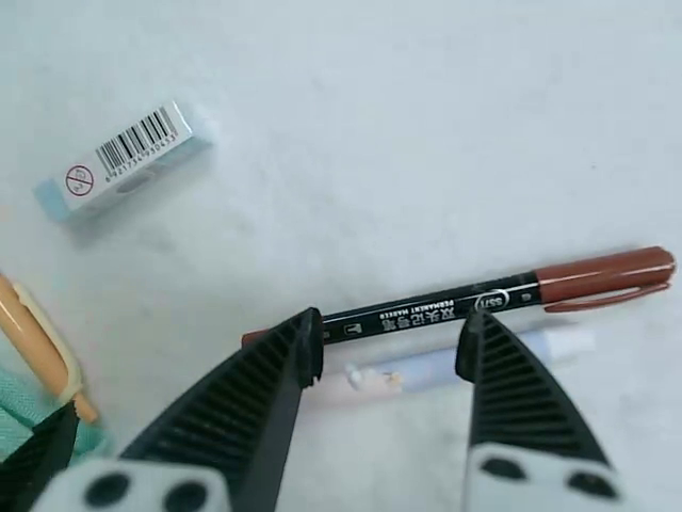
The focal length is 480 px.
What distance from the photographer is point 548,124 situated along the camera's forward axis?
0.155m

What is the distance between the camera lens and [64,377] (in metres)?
0.176

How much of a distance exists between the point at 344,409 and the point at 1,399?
0.435ft

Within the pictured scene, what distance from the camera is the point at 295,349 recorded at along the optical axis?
11.5 cm

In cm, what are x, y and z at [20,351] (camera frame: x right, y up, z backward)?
(-12.1, -3.5, -17.6)

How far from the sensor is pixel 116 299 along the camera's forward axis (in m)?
0.179

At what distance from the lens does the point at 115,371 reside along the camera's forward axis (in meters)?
0.181

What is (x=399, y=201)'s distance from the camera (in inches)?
6.41

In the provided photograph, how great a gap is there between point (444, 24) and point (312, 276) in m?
0.094

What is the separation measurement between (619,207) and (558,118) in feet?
0.113

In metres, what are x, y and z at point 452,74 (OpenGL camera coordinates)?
(0.033, 0.060, -0.157)

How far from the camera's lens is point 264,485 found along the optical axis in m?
0.089

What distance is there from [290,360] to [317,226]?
66mm

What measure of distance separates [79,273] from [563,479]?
17.3 centimetres

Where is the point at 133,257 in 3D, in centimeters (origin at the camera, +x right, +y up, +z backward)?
(-8.0, 0.0, -17.7)

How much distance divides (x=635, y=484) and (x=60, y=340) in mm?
209

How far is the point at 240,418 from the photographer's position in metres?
0.091

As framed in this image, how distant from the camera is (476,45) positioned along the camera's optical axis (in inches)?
6.13
